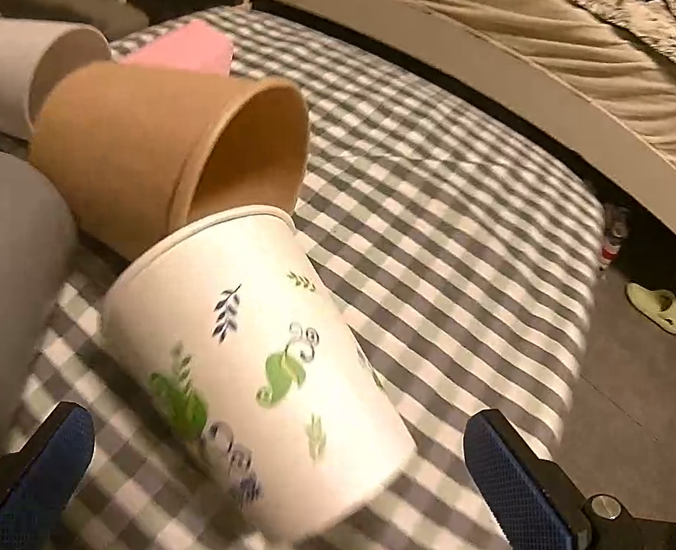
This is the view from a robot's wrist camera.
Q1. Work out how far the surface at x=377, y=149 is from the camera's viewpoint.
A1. 27.2 centimeters

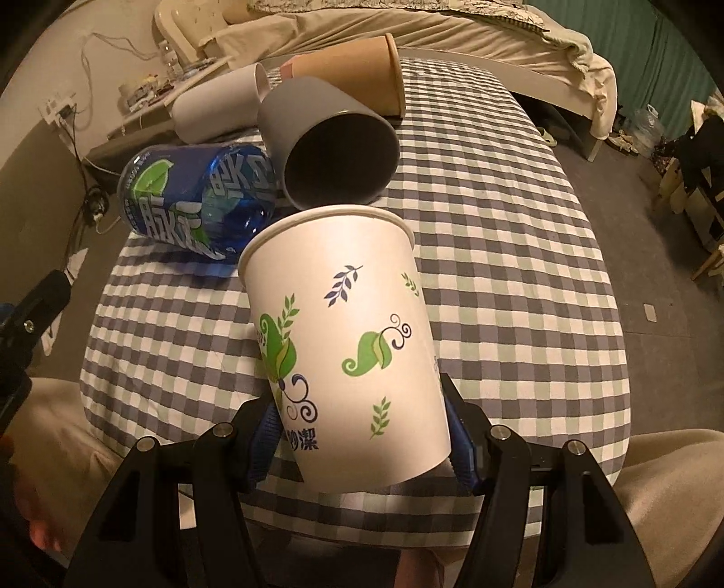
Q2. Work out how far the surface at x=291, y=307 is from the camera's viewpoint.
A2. 7.8 centimeters

